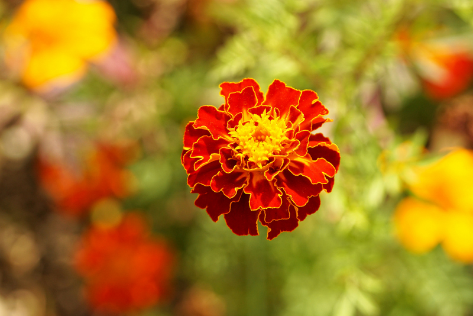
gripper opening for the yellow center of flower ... 17 millimetres
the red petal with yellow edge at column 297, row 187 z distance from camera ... 170 millimetres
